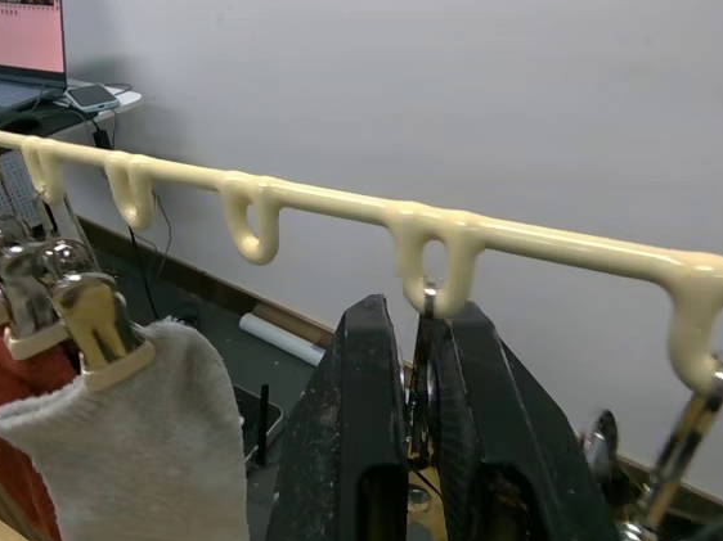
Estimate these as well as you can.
* **camera range to the point at x=687, y=278:** 7 cm
* **camera range to the point at x=431, y=315:** 9 cm
* **camera range to the point at x=508, y=359:** 7 cm
* **camera range to the point at x=448, y=388:** 7 cm
* **camera range to the point at x=70, y=124:** 90 cm
* **camera range to the point at x=70, y=126:** 89 cm
